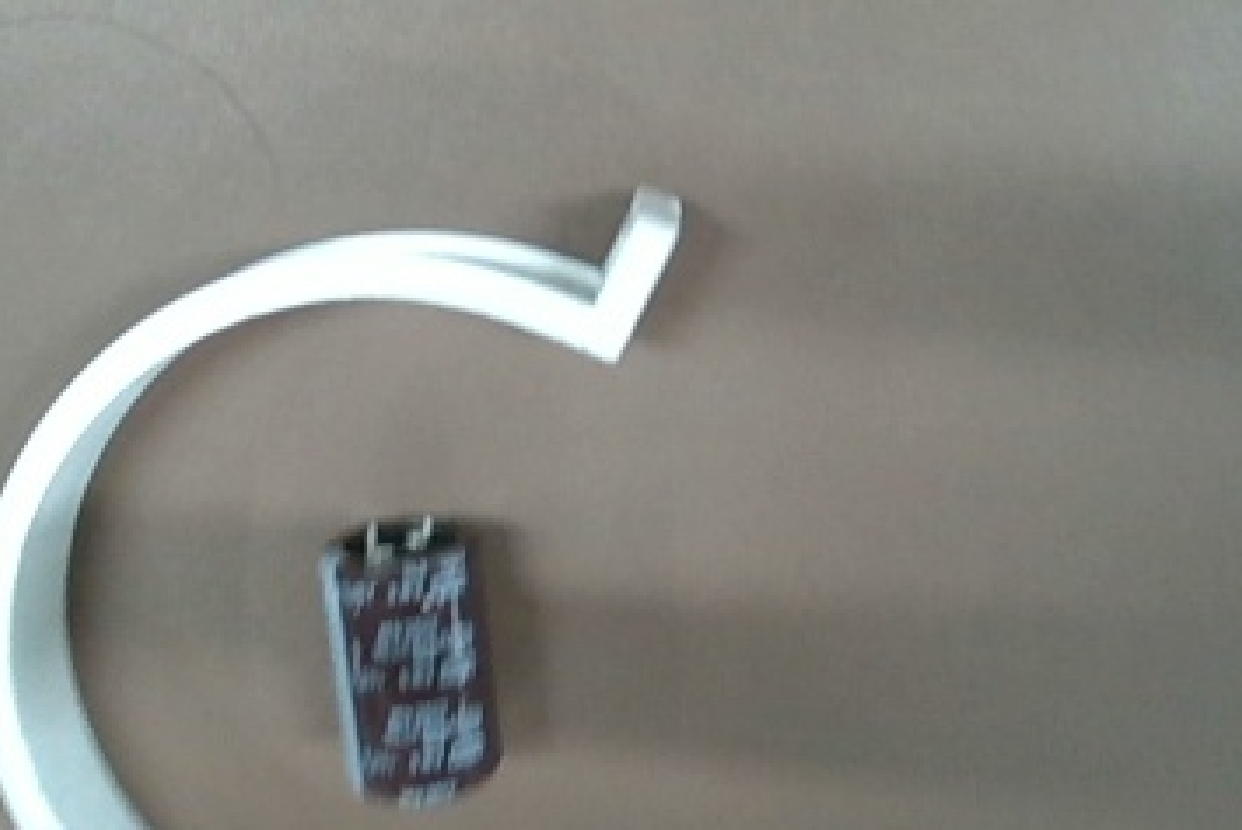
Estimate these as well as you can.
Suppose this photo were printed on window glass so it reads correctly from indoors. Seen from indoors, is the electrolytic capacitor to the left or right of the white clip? right
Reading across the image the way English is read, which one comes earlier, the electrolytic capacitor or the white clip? the white clip
